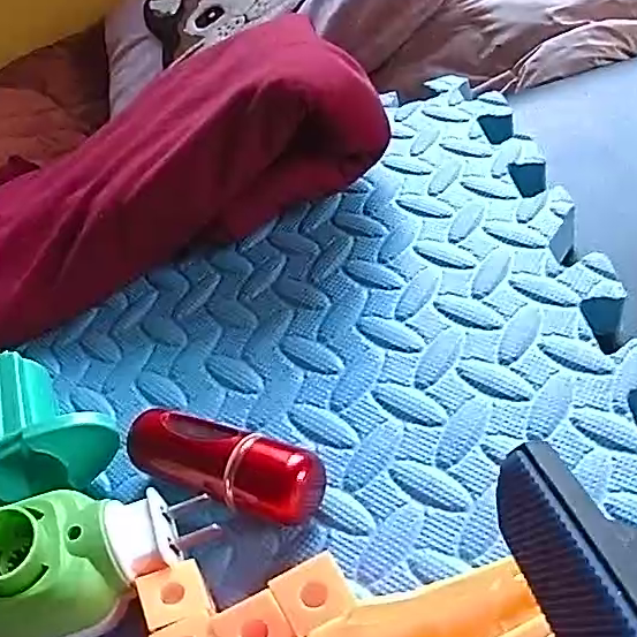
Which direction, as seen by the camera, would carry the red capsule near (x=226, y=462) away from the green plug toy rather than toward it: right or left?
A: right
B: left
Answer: A
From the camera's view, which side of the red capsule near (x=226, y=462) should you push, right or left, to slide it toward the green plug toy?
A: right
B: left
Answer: A
